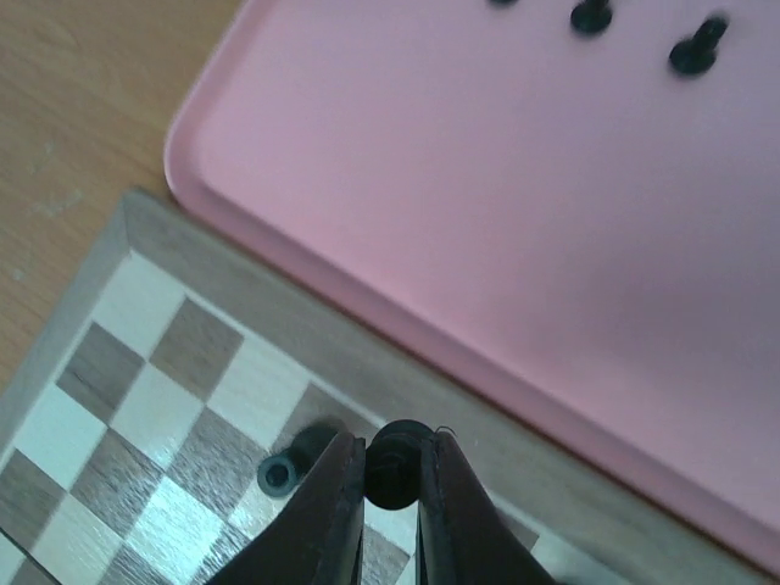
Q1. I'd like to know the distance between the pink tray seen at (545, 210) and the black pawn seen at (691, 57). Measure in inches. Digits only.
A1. 3.1

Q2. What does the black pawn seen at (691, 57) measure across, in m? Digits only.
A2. 0.013

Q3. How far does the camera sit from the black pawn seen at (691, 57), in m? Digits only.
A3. 0.178

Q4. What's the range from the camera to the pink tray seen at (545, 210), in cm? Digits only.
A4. 18.6

